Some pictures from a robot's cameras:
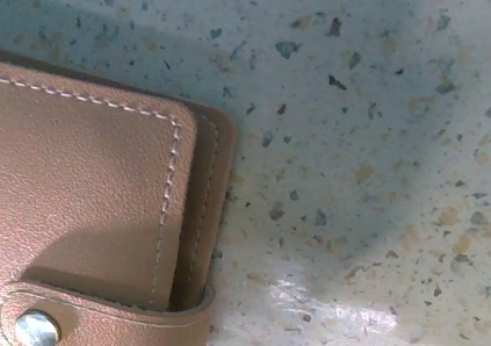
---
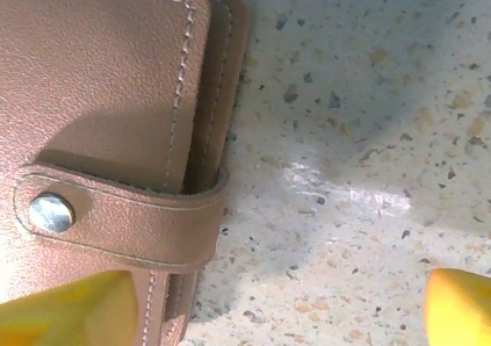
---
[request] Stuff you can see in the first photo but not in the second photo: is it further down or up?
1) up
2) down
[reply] 1
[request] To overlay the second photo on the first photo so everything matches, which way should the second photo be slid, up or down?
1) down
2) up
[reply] 1
